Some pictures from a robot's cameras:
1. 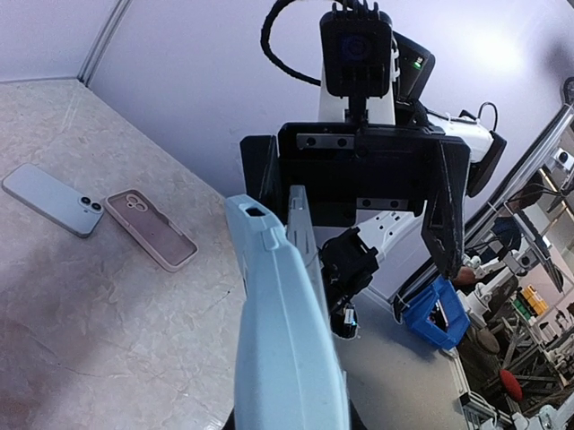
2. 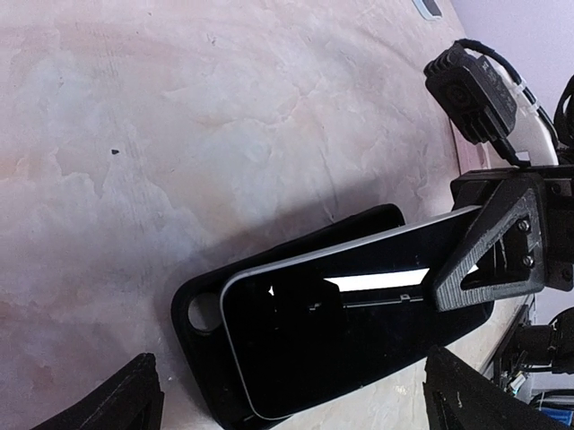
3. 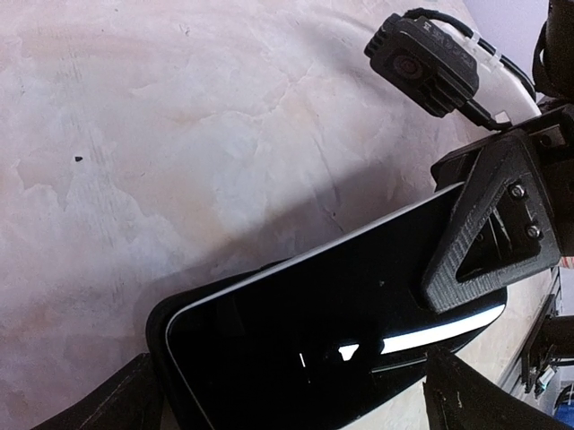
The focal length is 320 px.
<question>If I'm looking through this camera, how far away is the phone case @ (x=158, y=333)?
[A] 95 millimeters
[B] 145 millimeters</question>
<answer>[A]</answer>
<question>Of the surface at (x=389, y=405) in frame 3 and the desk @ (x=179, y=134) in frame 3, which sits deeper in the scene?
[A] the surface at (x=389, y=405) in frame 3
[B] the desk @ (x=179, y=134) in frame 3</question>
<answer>[A]</answer>
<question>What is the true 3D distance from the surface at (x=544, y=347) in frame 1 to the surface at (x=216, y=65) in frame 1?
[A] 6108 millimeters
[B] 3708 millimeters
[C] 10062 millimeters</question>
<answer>[B]</answer>
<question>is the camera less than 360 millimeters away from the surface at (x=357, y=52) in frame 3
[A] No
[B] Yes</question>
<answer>[B]</answer>
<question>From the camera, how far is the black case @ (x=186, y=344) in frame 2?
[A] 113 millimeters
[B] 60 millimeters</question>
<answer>[A]</answer>
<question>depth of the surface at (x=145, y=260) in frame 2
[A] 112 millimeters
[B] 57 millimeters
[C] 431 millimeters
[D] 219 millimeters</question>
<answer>[A]</answer>
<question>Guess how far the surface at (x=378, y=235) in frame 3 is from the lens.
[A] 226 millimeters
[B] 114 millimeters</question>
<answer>[B]</answer>
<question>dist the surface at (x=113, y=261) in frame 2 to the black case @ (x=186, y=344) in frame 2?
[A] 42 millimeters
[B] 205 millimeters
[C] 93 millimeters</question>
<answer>[A]</answer>
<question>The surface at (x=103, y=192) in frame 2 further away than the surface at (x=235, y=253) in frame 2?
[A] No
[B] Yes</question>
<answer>[A]</answer>
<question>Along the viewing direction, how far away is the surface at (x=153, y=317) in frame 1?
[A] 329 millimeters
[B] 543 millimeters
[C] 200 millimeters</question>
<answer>[A]</answer>
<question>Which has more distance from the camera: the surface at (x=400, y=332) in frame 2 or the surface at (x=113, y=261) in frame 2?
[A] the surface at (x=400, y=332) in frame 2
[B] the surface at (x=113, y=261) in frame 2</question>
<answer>[A]</answer>
